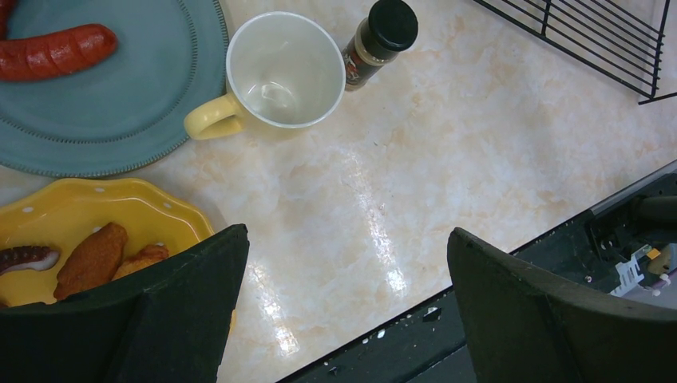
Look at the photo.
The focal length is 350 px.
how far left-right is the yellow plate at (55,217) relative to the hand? 8.7 in to the left
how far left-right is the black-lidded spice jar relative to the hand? 1.2 in to the right
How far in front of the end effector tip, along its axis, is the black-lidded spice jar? Approximately 6.7 in
